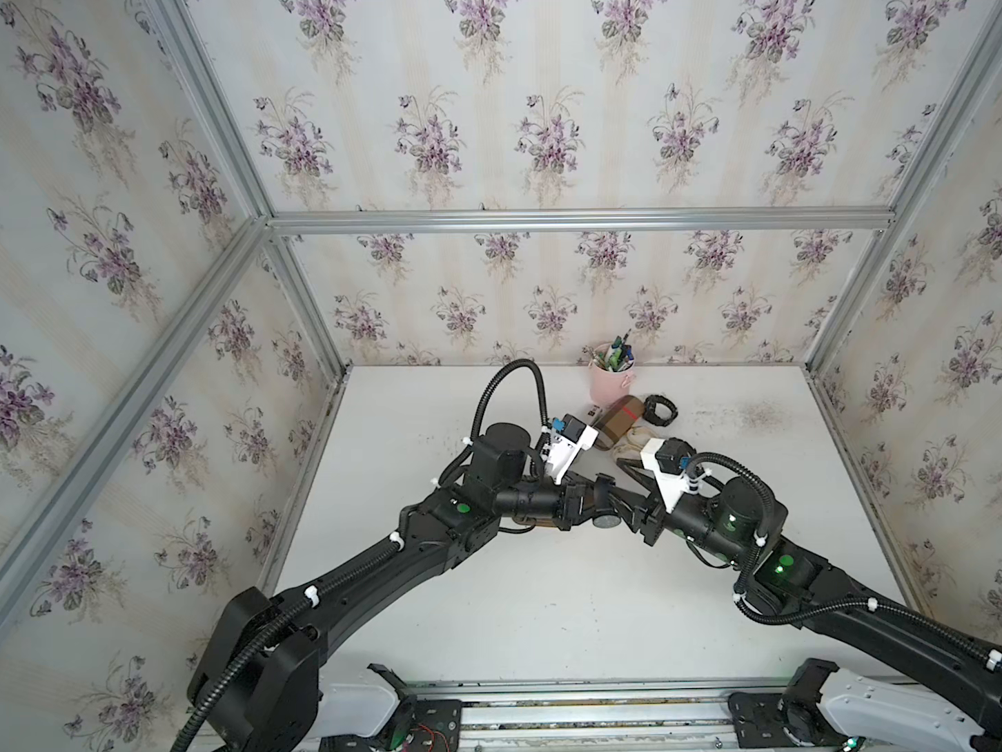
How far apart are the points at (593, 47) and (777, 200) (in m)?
0.44
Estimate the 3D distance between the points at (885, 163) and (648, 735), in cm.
104.0
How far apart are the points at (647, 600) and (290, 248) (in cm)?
94.9
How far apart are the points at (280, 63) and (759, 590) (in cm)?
101.3
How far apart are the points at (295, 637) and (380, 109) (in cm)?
81.4
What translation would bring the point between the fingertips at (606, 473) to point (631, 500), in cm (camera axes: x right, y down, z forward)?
2.6, 2.7, -6.4
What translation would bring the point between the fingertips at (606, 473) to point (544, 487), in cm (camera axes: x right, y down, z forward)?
-8.5, 1.4, -3.3
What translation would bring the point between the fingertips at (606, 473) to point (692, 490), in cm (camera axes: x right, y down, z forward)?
9.5, 1.0, -8.9
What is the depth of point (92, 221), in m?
0.62
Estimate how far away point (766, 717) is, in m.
0.74
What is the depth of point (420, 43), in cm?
77.5
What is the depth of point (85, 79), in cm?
60.8
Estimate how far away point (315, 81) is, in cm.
79.5
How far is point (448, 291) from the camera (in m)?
1.10
